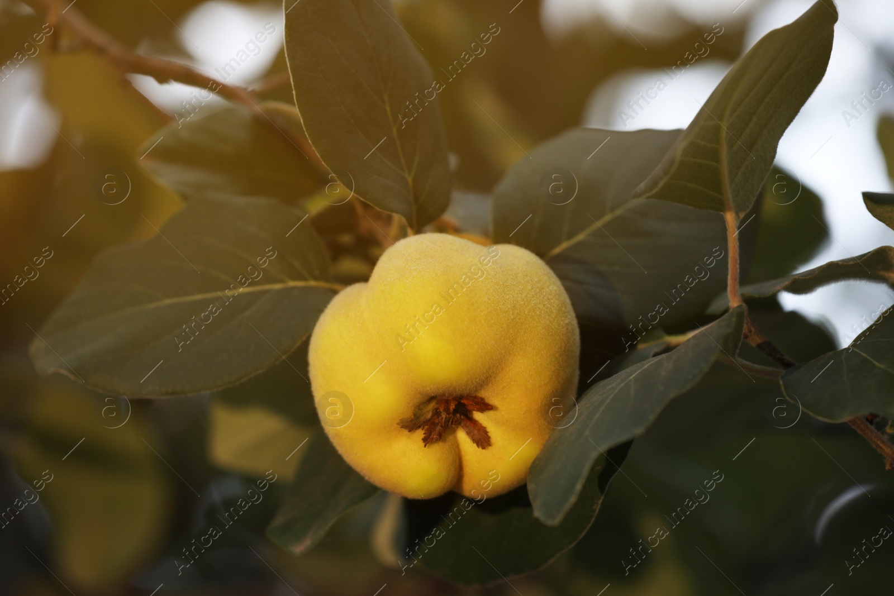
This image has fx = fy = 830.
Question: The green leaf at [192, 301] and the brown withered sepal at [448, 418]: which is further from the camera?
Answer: Looks like the green leaf.

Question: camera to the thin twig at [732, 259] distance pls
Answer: About 23.0 centimetres from the camera.

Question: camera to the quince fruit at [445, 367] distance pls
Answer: I'd say 21.3 centimetres.

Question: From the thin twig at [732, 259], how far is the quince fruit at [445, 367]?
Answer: I get 8.7 centimetres.

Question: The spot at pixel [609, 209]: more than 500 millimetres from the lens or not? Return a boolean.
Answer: false

